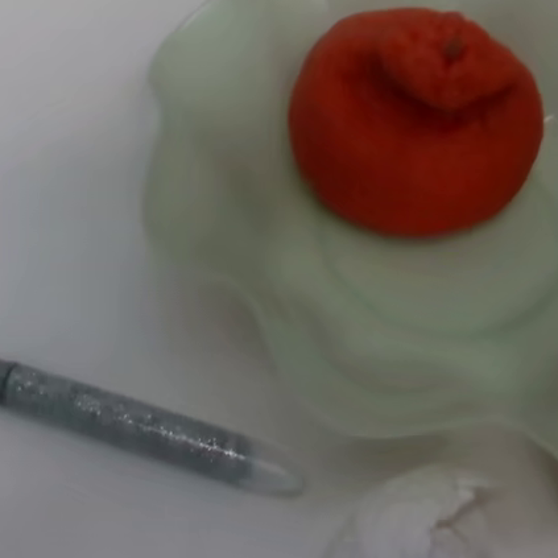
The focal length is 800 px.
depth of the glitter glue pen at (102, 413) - 0.25 m
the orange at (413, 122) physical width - 0.09 m
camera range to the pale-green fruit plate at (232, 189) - 0.28 m
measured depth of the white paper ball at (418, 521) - 0.24 m
